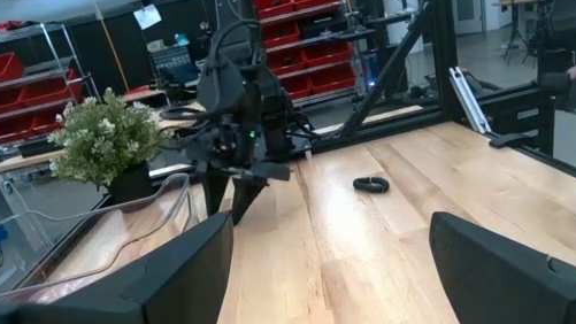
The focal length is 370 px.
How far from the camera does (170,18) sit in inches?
152.47

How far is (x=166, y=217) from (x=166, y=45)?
3.625m

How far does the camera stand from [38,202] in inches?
131.31

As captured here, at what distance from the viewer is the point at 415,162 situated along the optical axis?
0.612 meters

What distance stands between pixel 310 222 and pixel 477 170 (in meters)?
0.257

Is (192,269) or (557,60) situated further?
(557,60)

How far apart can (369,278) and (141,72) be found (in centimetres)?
406.6

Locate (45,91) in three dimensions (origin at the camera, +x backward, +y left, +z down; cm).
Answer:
(-368.1, 235.3, -68.6)

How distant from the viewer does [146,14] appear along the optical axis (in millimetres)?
3832

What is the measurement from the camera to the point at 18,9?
3845 mm

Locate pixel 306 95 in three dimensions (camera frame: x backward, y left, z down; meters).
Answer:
(-3.629, -0.183, -0.641)

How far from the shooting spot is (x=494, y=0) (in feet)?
13.873

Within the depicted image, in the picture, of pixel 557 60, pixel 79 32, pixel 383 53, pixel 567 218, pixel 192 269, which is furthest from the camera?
pixel 79 32

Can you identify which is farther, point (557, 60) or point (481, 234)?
point (557, 60)

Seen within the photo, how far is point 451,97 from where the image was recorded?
754mm

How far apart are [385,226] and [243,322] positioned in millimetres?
204

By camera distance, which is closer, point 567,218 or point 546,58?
point 567,218

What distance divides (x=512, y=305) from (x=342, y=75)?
145.23 inches

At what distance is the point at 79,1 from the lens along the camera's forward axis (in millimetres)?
3864

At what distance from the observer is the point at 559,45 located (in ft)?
2.333

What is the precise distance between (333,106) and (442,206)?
3.224 m

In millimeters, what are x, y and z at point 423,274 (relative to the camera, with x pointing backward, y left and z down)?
(-361, -134, 111)

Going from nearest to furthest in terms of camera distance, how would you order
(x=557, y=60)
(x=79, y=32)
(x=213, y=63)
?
1. (x=213, y=63)
2. (x=557, y=60)
3. (x=79, y=32)
